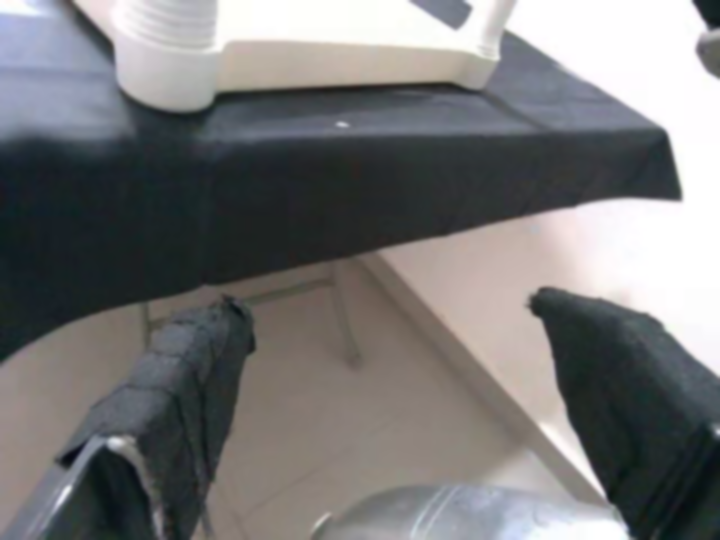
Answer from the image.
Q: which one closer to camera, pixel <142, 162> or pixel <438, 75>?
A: Pixel <142, 162>
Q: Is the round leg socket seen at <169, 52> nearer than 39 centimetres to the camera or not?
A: Yes
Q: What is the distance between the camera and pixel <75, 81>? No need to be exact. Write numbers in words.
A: Twenty-three centimetres
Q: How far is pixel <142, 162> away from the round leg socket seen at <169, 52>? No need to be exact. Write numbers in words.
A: Six centimetres
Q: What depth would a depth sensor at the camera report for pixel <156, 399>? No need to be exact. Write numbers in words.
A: Six centimetres
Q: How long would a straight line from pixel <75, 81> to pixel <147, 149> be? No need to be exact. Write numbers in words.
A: Six centimetres
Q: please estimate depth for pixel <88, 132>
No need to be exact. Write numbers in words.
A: Twenty centimetres
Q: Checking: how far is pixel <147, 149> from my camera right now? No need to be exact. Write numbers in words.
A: Twenty centimetres
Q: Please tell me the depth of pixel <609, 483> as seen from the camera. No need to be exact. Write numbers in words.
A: Eight centimetres
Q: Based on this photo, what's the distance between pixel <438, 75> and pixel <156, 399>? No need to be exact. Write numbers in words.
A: Forty-one centimetres
